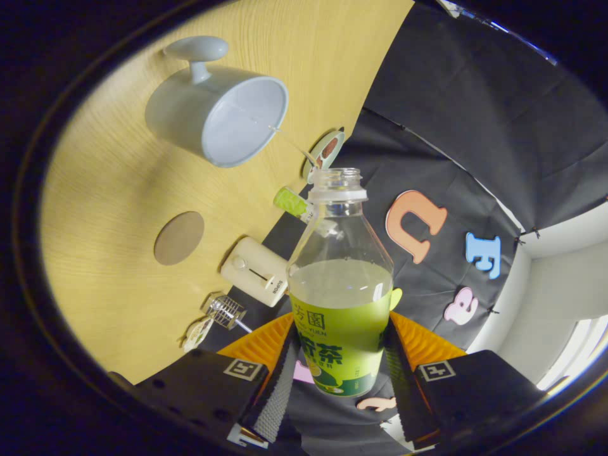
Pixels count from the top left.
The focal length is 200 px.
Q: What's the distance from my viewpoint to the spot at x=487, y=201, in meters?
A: It's 0.827 m away.
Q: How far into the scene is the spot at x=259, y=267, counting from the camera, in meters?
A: Estimated at 0.471 m.
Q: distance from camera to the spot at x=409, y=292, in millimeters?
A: 790 mm or so.
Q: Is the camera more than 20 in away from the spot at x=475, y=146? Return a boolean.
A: true
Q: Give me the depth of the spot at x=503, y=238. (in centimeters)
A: Maybe 83.2 cm.
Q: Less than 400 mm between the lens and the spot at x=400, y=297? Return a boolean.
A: false
